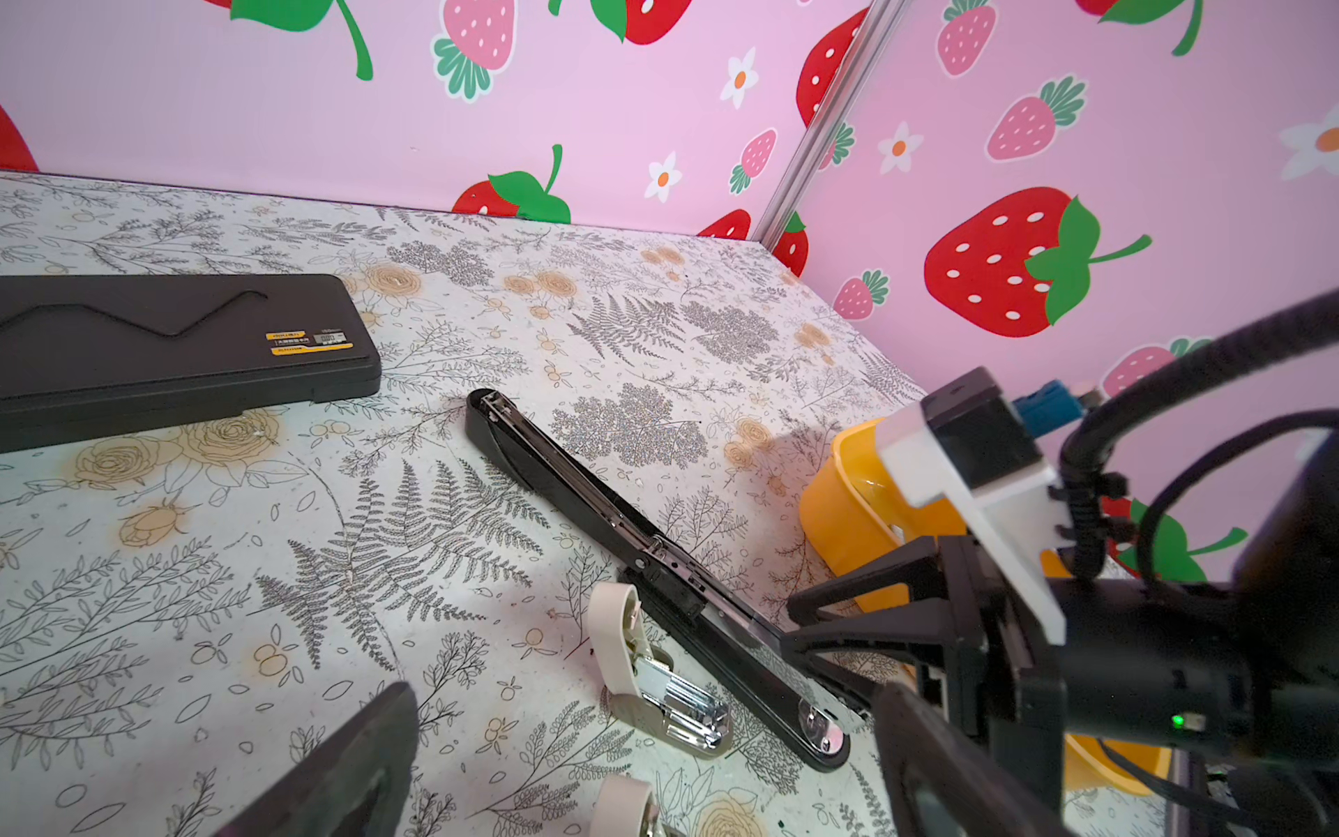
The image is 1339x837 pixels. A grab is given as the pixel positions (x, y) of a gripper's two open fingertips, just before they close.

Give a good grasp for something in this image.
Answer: [[637, 741], [665, 643]]

